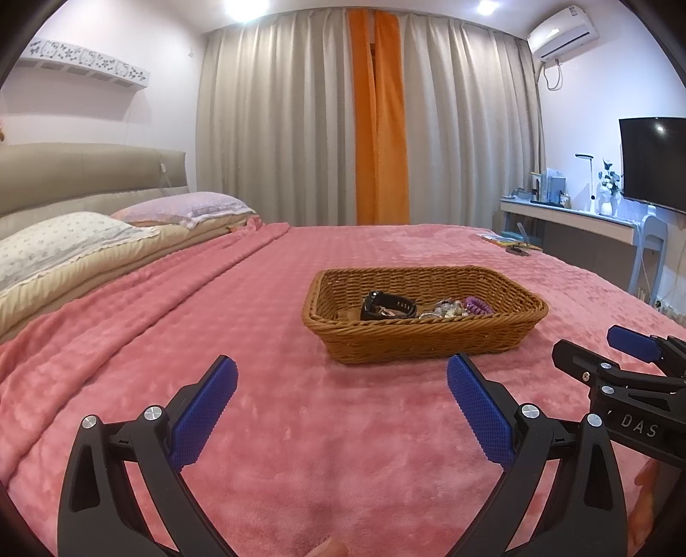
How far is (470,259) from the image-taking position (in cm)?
68.4

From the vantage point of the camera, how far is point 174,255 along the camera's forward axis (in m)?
0.679

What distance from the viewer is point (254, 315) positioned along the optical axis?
0.400 metres

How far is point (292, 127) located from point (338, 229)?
1151 mm

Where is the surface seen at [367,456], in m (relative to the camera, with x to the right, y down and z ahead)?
(0.018, 0.127, 0.162)

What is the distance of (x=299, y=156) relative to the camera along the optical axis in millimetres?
1889

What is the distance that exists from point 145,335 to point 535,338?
57.2 centimetres

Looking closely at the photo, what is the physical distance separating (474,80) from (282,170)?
1.883 m

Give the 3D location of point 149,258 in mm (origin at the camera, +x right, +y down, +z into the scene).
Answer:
(-536, -70, 589)

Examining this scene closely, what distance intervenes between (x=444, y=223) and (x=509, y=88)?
5.120ft

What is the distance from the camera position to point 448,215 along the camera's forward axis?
2.008 meters

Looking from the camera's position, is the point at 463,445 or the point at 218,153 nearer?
the point at 463,445

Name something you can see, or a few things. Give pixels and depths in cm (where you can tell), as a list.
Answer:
- pink blanket (257, 325): 36.6 cm
- brown wicker basket (428, 339): 25.2 cm
- purple coil bracelet (477, 306)
- black watch (387, 304): 34.1 cm

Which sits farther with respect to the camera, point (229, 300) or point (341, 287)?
point (229, 300)

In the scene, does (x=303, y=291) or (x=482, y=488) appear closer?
(x=482, y=488)

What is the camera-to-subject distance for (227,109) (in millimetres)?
1754

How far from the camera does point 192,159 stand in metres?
1.834

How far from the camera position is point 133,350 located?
27.7cm
